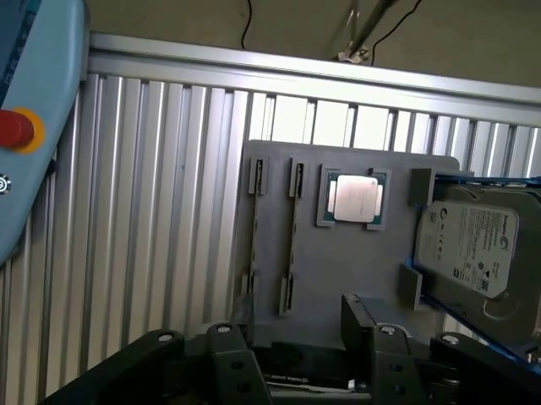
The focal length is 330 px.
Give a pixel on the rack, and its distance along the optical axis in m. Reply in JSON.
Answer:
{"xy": [337, 261], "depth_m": 0.324}

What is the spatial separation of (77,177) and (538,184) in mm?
367

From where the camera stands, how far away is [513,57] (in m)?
1.16

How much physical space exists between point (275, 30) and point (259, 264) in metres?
1.04

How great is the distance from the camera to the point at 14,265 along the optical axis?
326 mm

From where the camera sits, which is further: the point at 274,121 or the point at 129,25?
the point at 129,25

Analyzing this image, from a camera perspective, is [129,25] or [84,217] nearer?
[84,217]

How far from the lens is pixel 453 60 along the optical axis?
115.6cm

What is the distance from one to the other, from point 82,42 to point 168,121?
92mm

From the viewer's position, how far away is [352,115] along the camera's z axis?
12.71 inches

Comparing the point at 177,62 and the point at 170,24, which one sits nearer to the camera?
the point at 177,62

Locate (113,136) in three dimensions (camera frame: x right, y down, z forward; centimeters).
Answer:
(-15.0, -6.8, 31.8)

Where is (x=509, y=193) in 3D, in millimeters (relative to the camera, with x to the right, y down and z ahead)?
(151, -8, 207)

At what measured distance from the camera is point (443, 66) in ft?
3.79

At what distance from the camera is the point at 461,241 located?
250mm

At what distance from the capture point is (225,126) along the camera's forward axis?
32.2 cm

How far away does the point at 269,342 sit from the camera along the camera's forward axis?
299 millimetres

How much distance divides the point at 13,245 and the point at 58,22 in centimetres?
19.5
